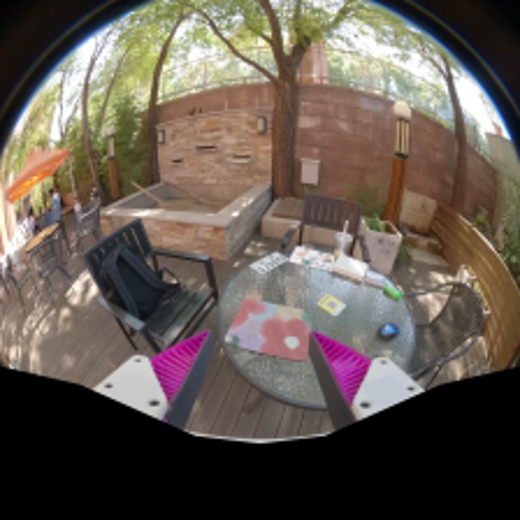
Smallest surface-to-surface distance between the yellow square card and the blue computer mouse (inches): 6.5 in
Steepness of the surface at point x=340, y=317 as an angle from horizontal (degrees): 0°
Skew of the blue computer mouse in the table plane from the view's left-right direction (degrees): 6°
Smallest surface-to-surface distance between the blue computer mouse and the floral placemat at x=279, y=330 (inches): 9.7 in
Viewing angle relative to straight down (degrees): 57°
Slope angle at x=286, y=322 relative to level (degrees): 1°
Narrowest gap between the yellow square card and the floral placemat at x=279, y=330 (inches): 2.9 in
